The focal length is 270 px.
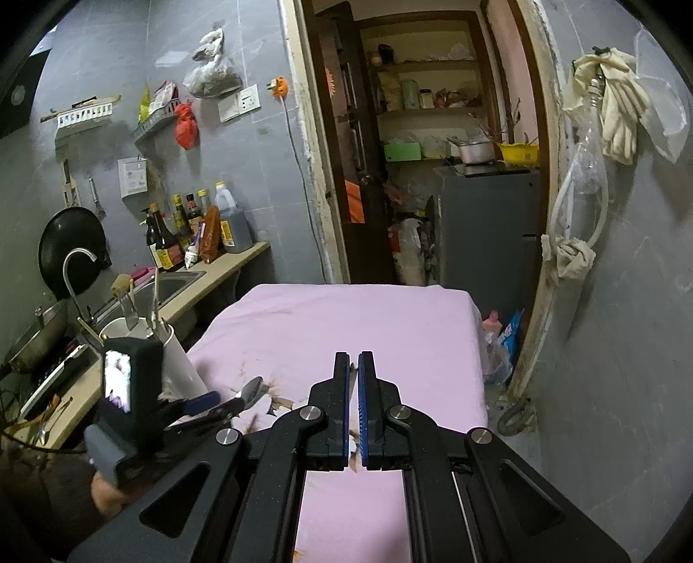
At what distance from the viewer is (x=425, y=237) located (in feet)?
5.57

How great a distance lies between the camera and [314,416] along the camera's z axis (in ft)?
0.24

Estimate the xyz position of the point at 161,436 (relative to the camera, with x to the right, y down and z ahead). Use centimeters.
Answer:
(-14.0, 10.9, 14.2)

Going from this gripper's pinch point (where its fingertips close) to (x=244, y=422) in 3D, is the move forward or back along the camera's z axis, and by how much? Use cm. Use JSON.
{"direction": "forward", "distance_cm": 15.2}

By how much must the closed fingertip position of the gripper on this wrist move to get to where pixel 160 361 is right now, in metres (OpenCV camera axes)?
(-0.139, 0.014, 0.027)

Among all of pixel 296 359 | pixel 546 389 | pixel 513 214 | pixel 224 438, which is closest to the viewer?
pixel 224 438

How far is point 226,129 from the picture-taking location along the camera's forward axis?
715mm

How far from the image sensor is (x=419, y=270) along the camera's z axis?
1.74m

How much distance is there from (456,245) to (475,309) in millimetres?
686

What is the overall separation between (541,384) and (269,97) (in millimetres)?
1419

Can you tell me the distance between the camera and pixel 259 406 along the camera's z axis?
0.985 ft

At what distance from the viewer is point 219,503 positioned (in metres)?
0.04

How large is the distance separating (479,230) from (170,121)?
4.429 feet

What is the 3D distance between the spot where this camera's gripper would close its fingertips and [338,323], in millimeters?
303

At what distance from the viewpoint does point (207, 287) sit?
0.65 meters

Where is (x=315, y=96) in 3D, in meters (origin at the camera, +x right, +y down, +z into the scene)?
(-0.097, -0.586, 0.636)

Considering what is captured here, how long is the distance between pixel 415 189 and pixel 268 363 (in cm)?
174.3

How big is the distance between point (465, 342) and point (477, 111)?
188.8 cm

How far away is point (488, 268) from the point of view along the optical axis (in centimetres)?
106.3

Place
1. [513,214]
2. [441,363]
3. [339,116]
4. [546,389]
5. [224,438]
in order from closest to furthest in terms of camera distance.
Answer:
[224,438] < [441,363] < [546,389] < [513,214] < [339,116]

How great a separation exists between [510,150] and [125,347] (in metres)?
1.34

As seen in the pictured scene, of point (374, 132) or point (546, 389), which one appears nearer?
point (546, 389)

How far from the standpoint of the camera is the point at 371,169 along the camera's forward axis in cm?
144.8

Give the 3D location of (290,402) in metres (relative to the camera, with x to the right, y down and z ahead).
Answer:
(-0.072, 0.137, 0.307)

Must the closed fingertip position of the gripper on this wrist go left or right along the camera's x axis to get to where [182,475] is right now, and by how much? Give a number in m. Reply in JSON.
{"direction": "left", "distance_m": 0.040}

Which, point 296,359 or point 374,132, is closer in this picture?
point 296,359
